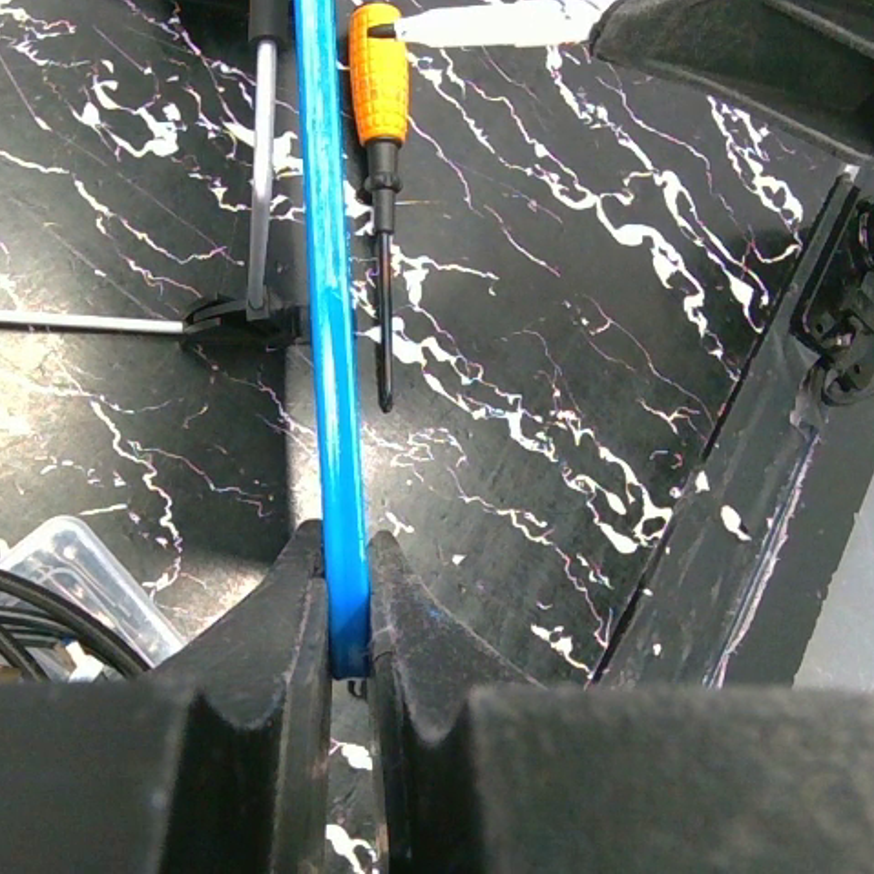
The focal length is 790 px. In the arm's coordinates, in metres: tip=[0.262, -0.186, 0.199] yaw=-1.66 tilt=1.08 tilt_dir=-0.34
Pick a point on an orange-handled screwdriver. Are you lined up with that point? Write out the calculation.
Orange-handled screwdriver: at (367, 81)
Spot straight below the gripper: (158, 547)
Offset right in the picture ≈ 0.078 m
Offset up in the picture ≈ 0.208 m
Picture right, in the arm's axes = (cos(yaw), sin(yaw)) = (cos(-1.66), sin(-1.66)) = (-0.089, -0.996)
Picture up, in the arm's axes = (-sin(yaw), cos(yaw)) = (0.996, -0.089)
Move = offset right × picture right + offset up × picture up = 0.078 × (-0.089, -0.996) + 0.208 × (0.996, -0.089) = (0.200, -0.096) m
New position = tip + move = (0.262, -0.186) + (0.200, -0.096) = (0.462, -0.282) m
Distance to move = √(0.200² + (-0.096)²) = 0.222 m
Lined up (within 0.02 m)? 0.222 ≥ 0.02, so no
